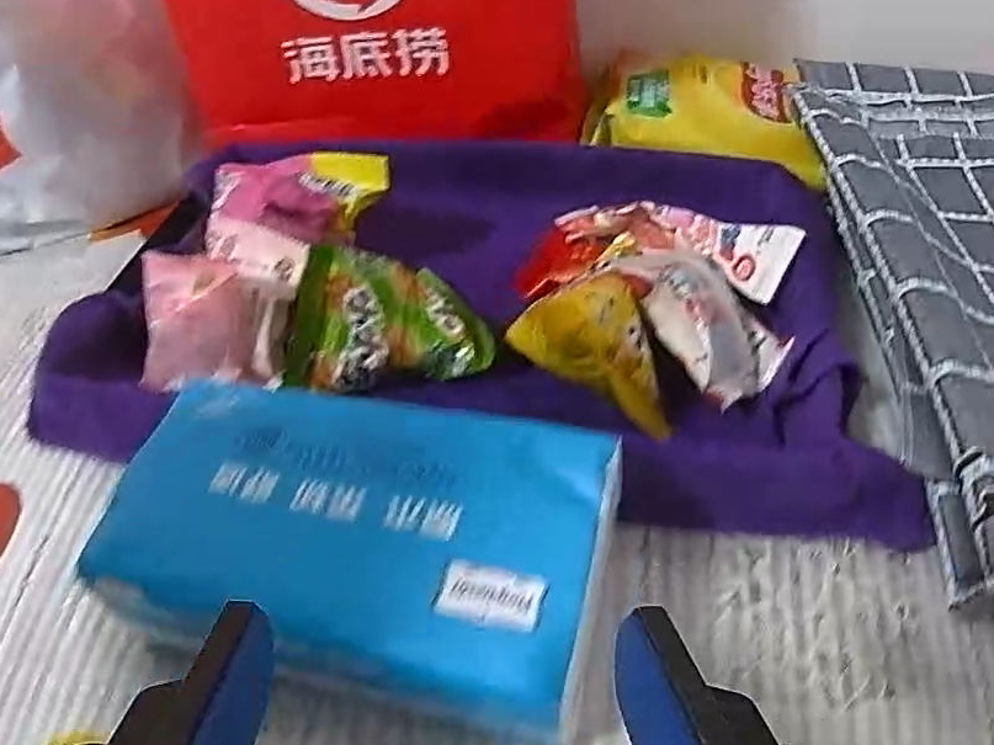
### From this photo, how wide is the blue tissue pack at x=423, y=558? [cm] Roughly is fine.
9 centimetres

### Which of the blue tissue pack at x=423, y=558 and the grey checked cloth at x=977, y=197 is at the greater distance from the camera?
The grey checked cloth

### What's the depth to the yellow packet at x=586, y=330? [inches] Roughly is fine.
10 inches

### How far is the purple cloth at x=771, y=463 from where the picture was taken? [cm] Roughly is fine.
23 centimetres

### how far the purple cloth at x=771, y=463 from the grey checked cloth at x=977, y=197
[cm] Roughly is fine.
24 centimetres

